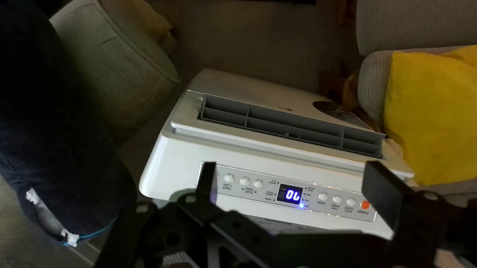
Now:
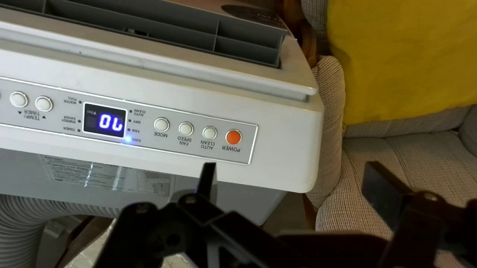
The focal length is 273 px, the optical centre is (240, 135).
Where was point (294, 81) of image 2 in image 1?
[400, 168]
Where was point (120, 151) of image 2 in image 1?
[295, 213]
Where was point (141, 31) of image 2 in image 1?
[295, 135]
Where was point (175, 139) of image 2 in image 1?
[329, 205]
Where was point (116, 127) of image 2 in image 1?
[295, 198]
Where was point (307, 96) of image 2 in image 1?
[405, 178]
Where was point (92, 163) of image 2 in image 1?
[266, 221]
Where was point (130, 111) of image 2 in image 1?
[305, 188]
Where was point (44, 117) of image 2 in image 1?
[255, 191]
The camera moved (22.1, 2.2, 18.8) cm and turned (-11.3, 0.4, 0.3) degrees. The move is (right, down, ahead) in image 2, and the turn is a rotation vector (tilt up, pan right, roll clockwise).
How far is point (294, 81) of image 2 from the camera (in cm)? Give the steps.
Match in image 1: (400, 168)
Lens distortion: small
With the camera's turn undone = (400, 168) rotated by (11.3, -0.4, -0.3) degrees = (397, 113)
Parallax in x = 397 - 294 = 103 px
Pixels from centre = 397 - 240 = 157 px
Depth = (focal length * move right - pixels from centre * move ahead) / parallax = (273 * 22.1 - 157 * 18.8) / 103 = (6033.3 - 2951.6) / 103 = 3081.7 / 103 = 29.9 cm
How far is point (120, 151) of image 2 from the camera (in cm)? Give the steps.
Match in image 1: (295, 213)
Lens distortion: small
With the camera's turn undone = (295, 213) rotated by (11.3, -0.4, -0.3) degrees = (291, 157)
Parallax in x = 291 - 120 = 171 px
Pixels from centre = 291 - 240 = 51 px
Depth = (focal length * move right - pixels from centre * move ahead) / parallax = (273 * 22.1 - 51 * 18.8) / 171 = (6033.3 - 958.8) / 171 = 5074.5 / 171 = 29.7 cm
